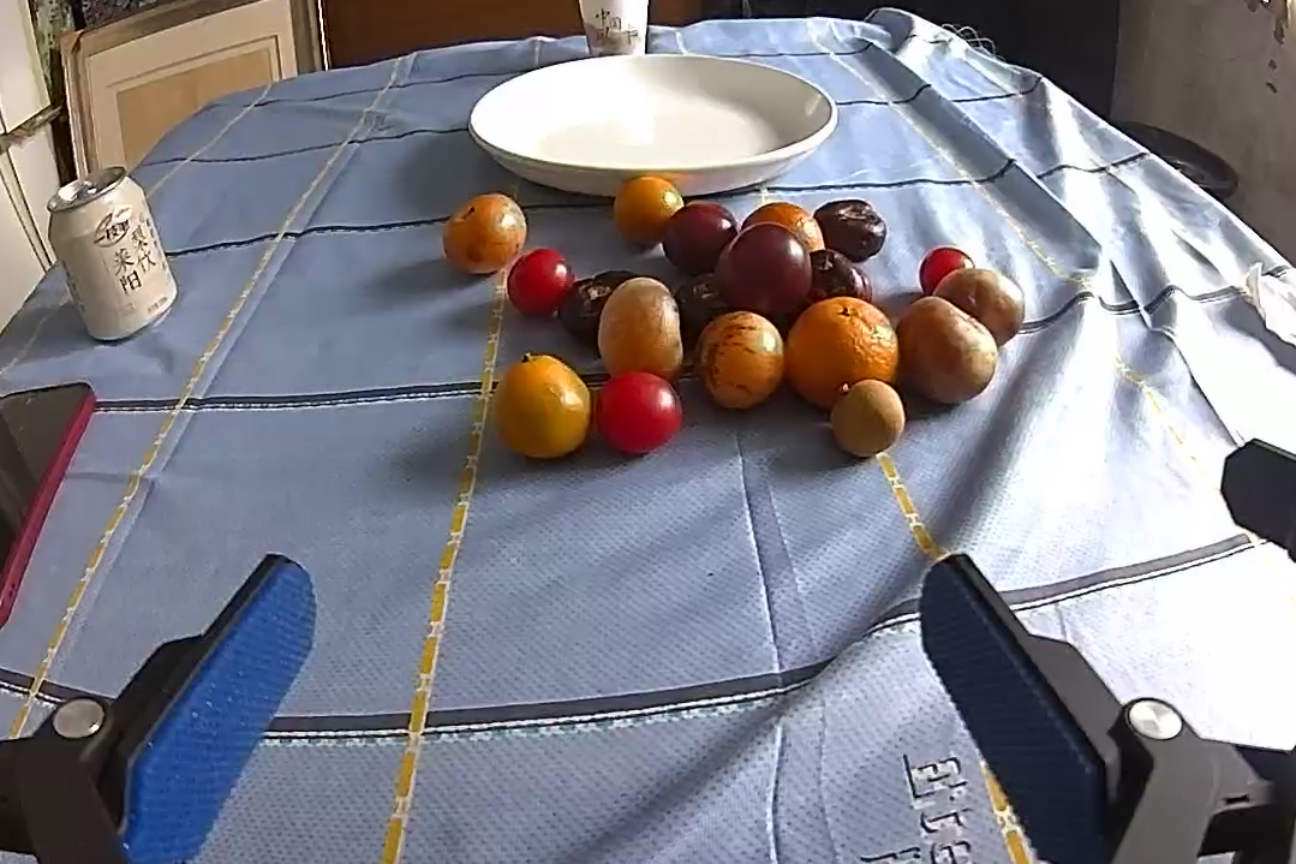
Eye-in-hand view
A curtain drawn sideways across the camera's view hides the orange citrus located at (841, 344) sooner than the phone. Was it drawn from the right or left?

right

Which direction, left or right, in the image should the paper cup be carried to place it onto the orange citrus?

right

Which way, right or left, should the view swing so the shot moves off the paper cup and onto the phone?

left

If you crop this photo a little at a time from the bottom edge, which of the phone or the orange citrus gets cut off first?

the phone

Suppose a leash fixed at the camera lets a toy go as far as the phone at most. Could the toy get to the paper cup?

no

